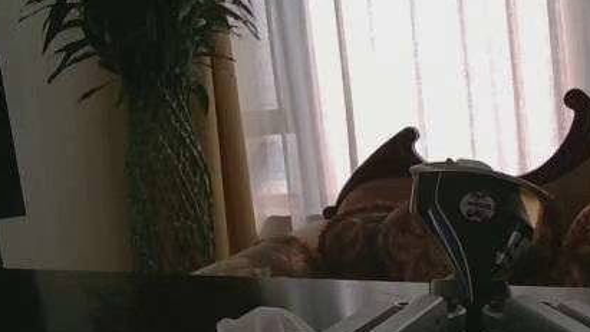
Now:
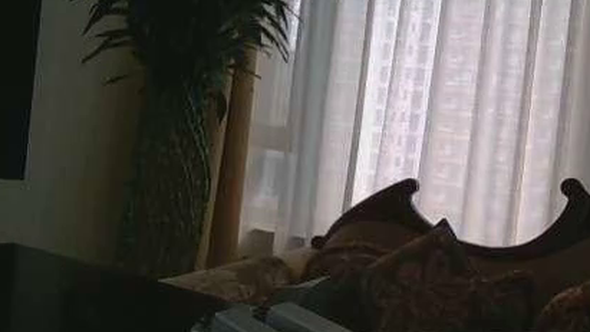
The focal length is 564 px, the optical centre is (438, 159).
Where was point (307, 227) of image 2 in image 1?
[321, 202]
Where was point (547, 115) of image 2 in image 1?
[537, 33]
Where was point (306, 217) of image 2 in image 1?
[318, 193]
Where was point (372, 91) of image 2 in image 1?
[354, 49]
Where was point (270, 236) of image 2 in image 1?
[287, 220]
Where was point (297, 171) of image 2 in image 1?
[298, 148]
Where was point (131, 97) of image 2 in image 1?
[116, 111]
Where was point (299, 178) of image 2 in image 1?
[301, 155]
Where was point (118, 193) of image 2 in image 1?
[128, 209]
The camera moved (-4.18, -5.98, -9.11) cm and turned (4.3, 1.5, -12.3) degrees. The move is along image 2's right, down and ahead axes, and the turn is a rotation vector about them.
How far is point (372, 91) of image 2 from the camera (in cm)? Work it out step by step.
In image 1: (354, 49)
Lens distortion: small
Corrected for the turn = (354, 49) rotated by (-4.3, -1.5, 12.3) degrees = (361, 75)
Parallax in y = 75 - 91 = -16 px
Pixels from centre = 75 - 159 = -84 px
Depth = (focal length * move down - pixels from centre * move ahead) / parallax = (564 * (-5.98) - (-84) * (-9.11)) / (-16) = (-3372.72 - 765.24) / (-16) = -4137.96 / (-16) = 258.6 cm
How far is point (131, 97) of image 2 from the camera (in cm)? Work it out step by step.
In image 1: (116, 111)
Lens distortion: small
Corrected for the turn = (116, 111) rotated by (-4.3, -1.5, 12.3) degrees = (112, 83)
Parallax in x = 112 - 131 = -19 px
Pixels from centre = 112 - 438 = -326 px
Depth = (focal length * move right - pixels from centre * move ahead) / parallax = (564 * (-4.18) - (-326) * (-9.11)) / (-19) = (-2357.52 - 2969.86) / (-19) = -5327.38 / (-19) = 280.4 cm
